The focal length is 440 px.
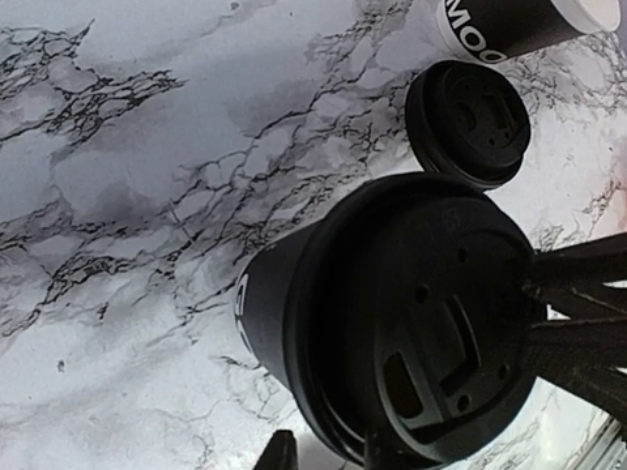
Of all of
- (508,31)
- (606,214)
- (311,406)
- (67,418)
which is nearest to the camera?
(311,406)

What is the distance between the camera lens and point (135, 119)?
0.625 ft

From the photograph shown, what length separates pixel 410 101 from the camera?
255 millimetres

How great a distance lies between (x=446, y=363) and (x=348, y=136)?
0.163m

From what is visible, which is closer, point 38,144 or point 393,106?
point 38,144

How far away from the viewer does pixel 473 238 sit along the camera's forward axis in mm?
111

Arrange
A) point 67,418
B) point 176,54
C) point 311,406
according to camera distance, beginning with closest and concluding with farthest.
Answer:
point 311,406, point 67,418, point 176,54

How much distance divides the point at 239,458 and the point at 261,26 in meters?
0.226

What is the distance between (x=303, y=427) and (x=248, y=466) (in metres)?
0.035

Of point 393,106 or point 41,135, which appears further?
point 393,106

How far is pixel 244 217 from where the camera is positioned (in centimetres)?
21.1

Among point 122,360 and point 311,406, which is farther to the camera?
point 122,360

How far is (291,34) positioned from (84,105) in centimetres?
11.9

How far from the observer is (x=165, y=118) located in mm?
197

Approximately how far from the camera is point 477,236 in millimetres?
111

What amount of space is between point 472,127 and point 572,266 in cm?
16.3

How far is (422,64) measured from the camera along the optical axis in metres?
0.271

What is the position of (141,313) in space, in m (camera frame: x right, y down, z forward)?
(-0.077, 0.036, 0.186)

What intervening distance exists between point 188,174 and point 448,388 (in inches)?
5.90

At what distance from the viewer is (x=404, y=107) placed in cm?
26.0

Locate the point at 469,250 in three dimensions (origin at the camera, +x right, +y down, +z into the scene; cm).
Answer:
(4.0, 0.4, 11.0)

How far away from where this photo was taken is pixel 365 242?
0.345 ft

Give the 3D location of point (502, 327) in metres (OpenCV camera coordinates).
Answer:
(0.052, 0.026, 0.112)
